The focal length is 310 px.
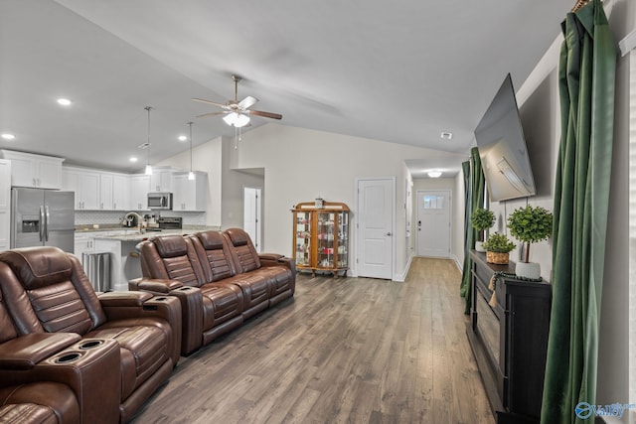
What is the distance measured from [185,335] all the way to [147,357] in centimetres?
71

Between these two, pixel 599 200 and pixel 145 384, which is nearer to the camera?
pixel 599 200

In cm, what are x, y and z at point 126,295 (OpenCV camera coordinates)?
(-153, 67, 244)

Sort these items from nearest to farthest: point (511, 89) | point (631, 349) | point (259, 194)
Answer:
point (631, 349), point (511, 89), point (259, 194)

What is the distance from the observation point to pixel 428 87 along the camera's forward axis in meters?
2.88

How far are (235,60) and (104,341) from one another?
2849 mm

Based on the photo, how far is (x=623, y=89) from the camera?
4.35 feet

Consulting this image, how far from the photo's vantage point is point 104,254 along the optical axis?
15.1 ft

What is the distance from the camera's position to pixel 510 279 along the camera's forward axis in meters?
1.91

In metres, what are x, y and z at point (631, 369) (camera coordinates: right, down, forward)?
(1.30, 0.66, 1.27)

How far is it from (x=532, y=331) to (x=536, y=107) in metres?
1.67

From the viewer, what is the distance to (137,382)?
76.4 inches

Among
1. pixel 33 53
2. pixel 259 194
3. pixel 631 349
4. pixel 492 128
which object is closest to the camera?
pixel 631 349

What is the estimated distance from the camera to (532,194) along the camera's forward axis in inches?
84.0

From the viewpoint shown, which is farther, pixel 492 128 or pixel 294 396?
pixel 492 128

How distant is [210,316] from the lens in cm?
296

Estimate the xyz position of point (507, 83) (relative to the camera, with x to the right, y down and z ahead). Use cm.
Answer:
(127, -86, 204)

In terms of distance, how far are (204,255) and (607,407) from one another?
3648 millimetres

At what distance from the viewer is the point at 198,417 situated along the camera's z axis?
6.38 feet

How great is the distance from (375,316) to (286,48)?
319 centimetres

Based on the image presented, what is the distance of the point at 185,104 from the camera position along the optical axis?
5.38 m

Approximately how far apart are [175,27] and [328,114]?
2.35m

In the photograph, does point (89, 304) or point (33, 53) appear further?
point (33, 53)
